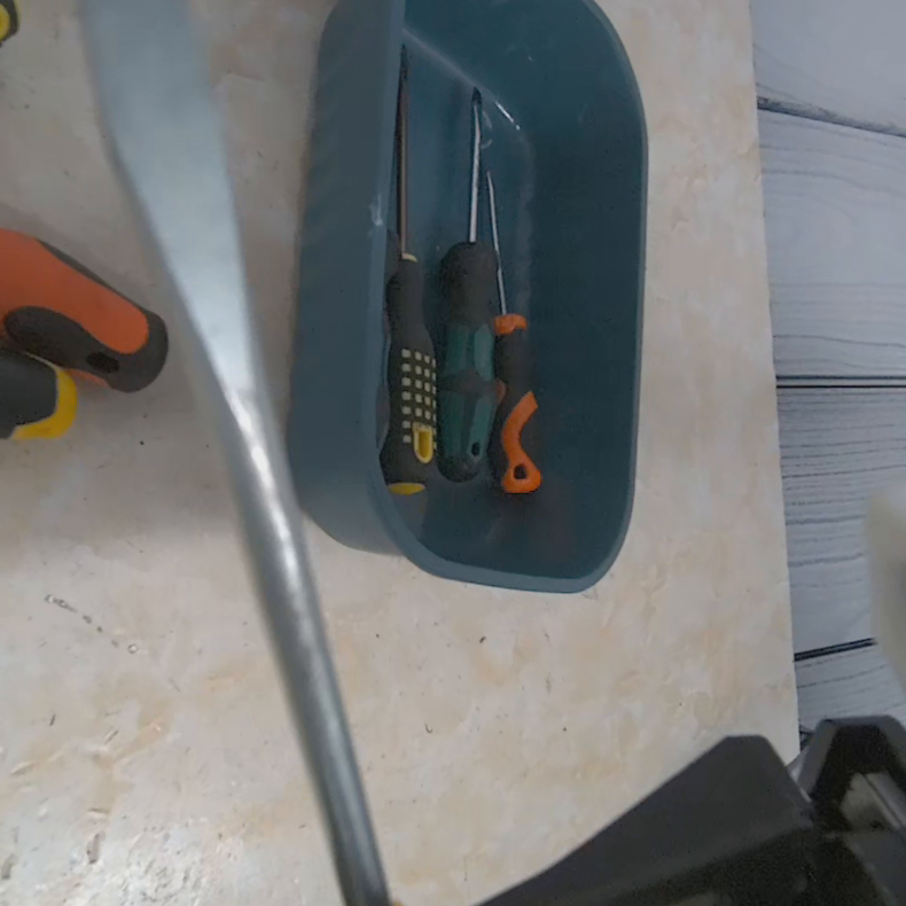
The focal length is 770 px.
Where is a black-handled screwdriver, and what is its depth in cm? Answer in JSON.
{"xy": [471, 263], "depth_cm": 33.9}
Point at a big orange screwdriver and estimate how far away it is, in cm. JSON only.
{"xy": [36, 296], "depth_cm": 21.5}
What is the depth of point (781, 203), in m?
0.64
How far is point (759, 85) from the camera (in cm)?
63.9
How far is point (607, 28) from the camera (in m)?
0.34
